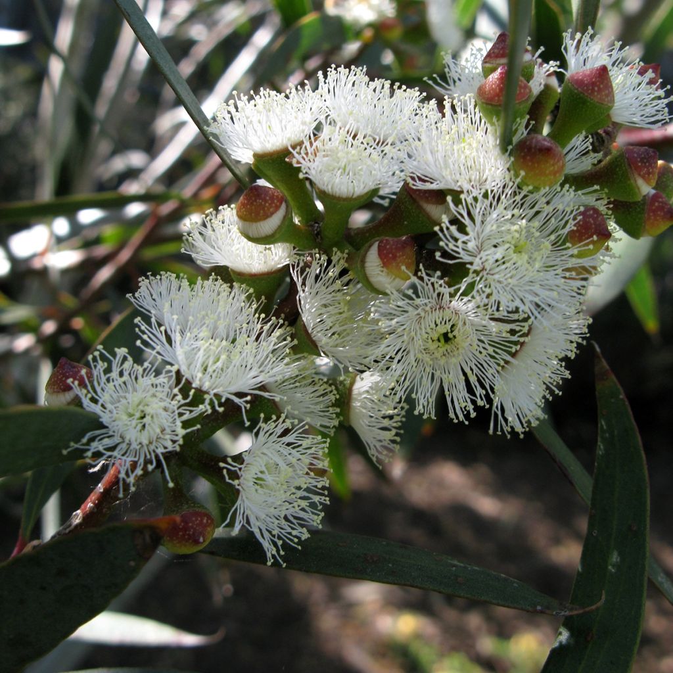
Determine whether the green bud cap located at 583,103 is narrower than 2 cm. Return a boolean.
true
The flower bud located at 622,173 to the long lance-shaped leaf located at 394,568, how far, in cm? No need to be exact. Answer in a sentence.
They're about 7 cm apart.
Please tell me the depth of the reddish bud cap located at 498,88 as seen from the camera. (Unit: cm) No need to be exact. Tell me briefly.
Around 16 cm.
